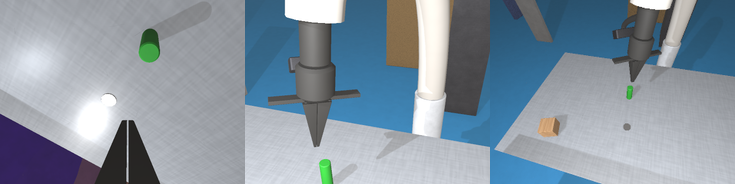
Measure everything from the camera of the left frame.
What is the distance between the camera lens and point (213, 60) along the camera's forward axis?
0.220 m

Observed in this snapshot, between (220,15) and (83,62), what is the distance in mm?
192

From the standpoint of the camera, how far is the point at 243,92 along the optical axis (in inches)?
9.37

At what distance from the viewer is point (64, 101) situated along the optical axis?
0.300m

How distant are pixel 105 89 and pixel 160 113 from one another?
0.102m

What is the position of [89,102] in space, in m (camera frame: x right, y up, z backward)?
(-0.057, -0.018, -0.292)

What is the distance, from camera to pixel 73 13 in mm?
218

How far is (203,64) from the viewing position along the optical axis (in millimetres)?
225

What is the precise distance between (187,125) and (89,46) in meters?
0.210

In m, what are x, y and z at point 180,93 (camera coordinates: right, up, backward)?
(0.090, -0.003, -0.256)

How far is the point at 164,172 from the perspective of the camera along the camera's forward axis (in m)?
0.367

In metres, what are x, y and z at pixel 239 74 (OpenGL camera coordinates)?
(0.165, 0.024, -0.225)

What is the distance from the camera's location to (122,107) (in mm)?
287

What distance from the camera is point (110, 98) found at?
0.279 m

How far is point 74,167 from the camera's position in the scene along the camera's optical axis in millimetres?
580
